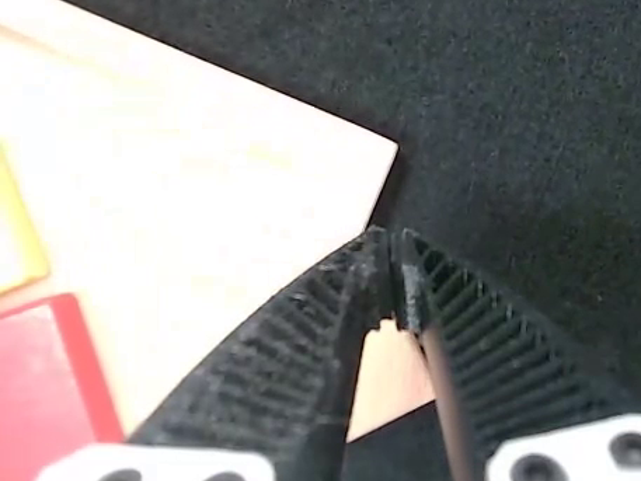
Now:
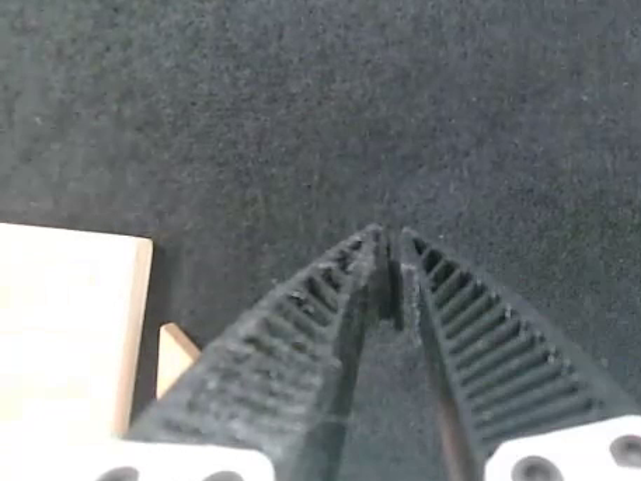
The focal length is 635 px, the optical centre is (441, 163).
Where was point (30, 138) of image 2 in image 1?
[275, 10]
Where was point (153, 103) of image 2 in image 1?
[412, 18]
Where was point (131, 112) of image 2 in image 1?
[386, 21]
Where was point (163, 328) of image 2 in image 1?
hidden
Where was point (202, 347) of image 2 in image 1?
hidden
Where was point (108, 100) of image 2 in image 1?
out of view
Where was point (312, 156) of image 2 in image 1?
[555, 129]
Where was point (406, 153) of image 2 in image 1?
out of view
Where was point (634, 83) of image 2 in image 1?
out of view
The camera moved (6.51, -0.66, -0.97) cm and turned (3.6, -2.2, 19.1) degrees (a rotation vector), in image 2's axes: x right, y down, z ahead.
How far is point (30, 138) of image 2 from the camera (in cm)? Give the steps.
Same point in image 1: (275, 10)
Lens distortion: small
With the camera's turn undone = (275, 10) rotated by (-3.6, 2.2, -19.1) degrees = (269, 109)
Parallax in x = 269 - 30 = 239 px
Pixels from centre = 269 - 441 = -172 px
Depth = (focal length * move right - pixels from centre * move ahead) / parallax = (635 * 6.51 - (-172) * (-0.97)) / 239 = (4133.85 - 166.84) / 239 = 3967.01 / 239 = 16.6 cm
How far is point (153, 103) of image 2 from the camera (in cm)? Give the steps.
Same point in image 1: (412, 18)
Lens distortion: small
With the camera's turn undone = (412, 18) rotated by (-3.6, 2.2, -19.1) degrees = (397, 72)
Parallax in x = 397 - 153 = 244 px
Pixels from centre = 397 - 441 = -44 px
Depth = (focal length * move right - pixels from centre * move ahead) / parallax = (635 * 6.51 - (-44) * (-0.97)) / 244 = (4133.85 - 42.68) / 244 = 4091.17 / 244 = 16.8 cm
